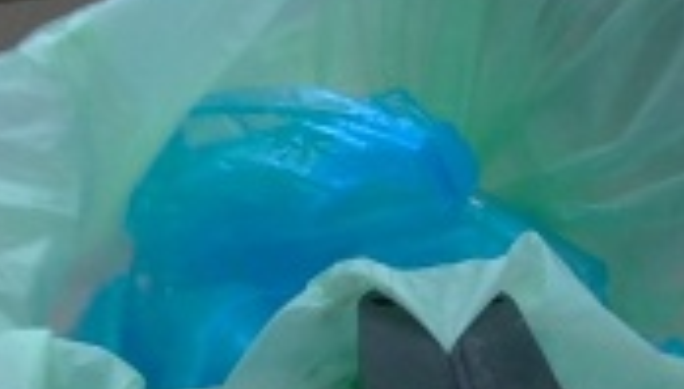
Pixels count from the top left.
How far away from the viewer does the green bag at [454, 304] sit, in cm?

roughly 9.8 centimetres

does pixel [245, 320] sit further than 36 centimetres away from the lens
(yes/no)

no

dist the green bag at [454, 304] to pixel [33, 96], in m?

roughly 0.109 metres

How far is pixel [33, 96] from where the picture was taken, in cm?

roughly 17.3 centimetres

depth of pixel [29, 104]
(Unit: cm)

roughly 17.2 centimetres

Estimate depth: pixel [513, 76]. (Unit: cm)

roughly 23.8 centimetres

